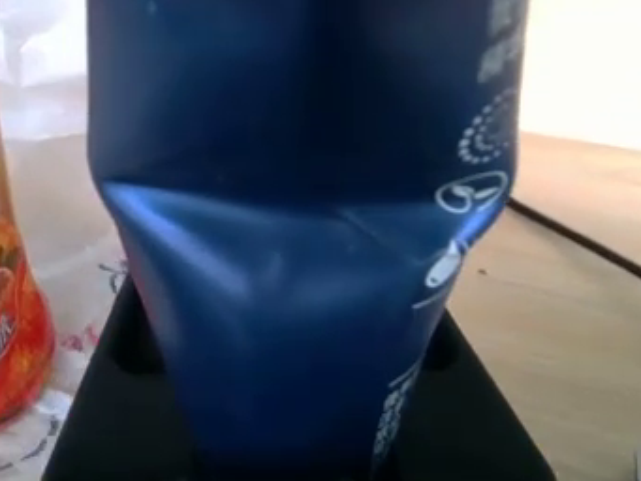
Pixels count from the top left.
- What is the depth value of point (113, 404)? Use millimeters.
= 73
- i need the depth for point (21, 68)
Use millimeters.
= 270
- Can you measure point (322, 237) to point (532, 102)? Use millimeters.
= 419
- For this image, determine the depth of point (532, 102). Use millimeters.
= 439
- Which one is closer to the lens, point (480, 310) or point (322, 237), in this image?
= point (322, 237)
- Estimate how far from the lens point (104, 290) is. Use millimeters.
= 280
